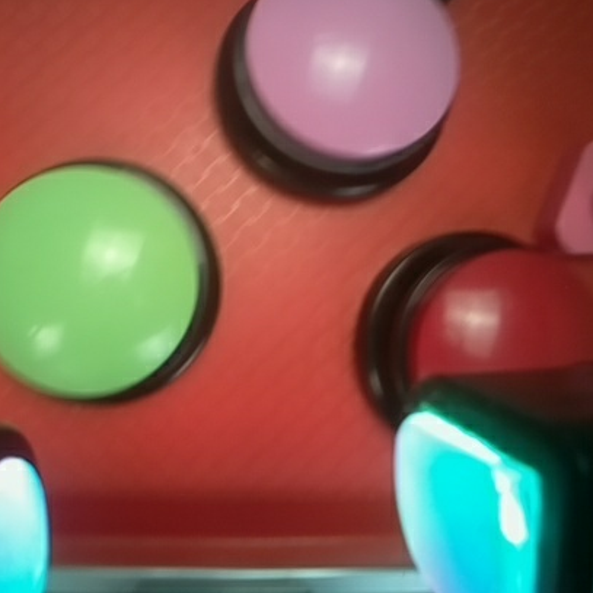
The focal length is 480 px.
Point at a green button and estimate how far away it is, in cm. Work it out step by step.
Position in the image: (91, 264)
Edge pixels: (91, 165), (91, 397)
Apparent size = 397 - 165 = 232 px
Physical size ~ 6.9 cm
Depth = focal length * physical size / apparent size = 480 * 6.9 / 232 = 14.3 cm
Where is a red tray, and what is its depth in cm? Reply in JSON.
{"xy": [61, 42], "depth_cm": 17.6}
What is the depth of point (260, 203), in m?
0.178
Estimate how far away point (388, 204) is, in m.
0.181
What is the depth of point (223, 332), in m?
0.176
